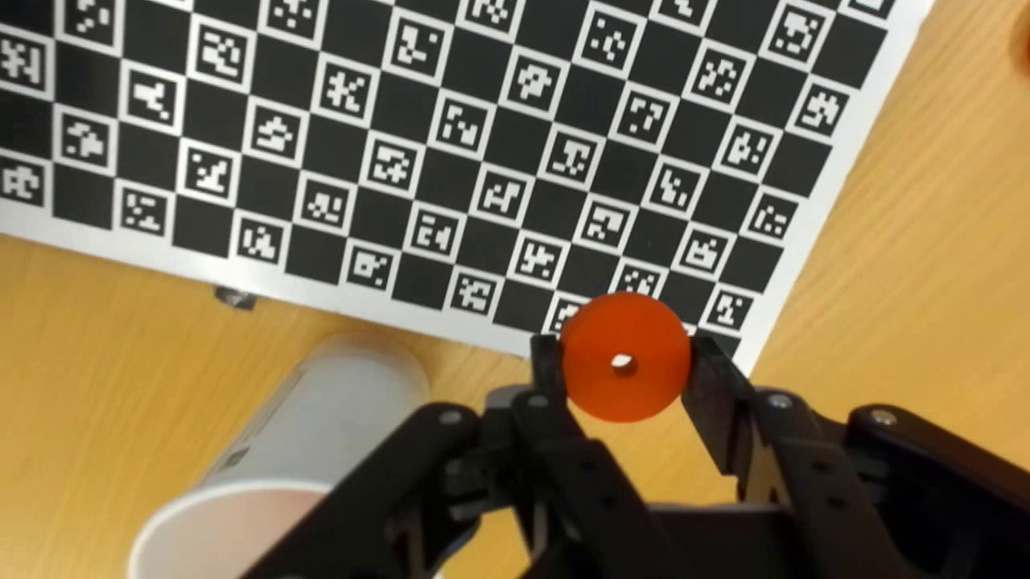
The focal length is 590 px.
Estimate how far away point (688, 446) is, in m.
0.29
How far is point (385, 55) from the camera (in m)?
0.19
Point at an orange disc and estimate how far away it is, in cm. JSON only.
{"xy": [624, 334], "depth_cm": 16.2}
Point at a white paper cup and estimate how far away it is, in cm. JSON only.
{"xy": [356, 388], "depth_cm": 20.7}
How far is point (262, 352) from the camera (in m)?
0.26
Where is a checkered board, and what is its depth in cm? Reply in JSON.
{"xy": [427, 166], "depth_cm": 20.7}
